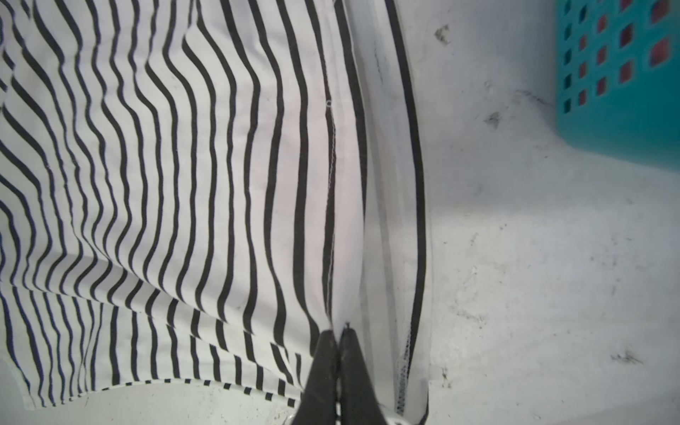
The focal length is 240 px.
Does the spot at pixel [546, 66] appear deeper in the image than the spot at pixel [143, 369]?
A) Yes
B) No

B

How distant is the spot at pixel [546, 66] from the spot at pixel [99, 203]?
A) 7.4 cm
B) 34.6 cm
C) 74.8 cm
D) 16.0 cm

B

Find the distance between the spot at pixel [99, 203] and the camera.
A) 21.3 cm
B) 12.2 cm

A

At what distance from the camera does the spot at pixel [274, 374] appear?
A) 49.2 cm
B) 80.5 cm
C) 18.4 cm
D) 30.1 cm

C

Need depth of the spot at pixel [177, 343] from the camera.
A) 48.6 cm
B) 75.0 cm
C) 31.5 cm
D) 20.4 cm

D

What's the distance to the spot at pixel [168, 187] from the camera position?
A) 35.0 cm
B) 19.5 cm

B

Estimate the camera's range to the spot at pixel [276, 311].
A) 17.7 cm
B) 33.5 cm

A

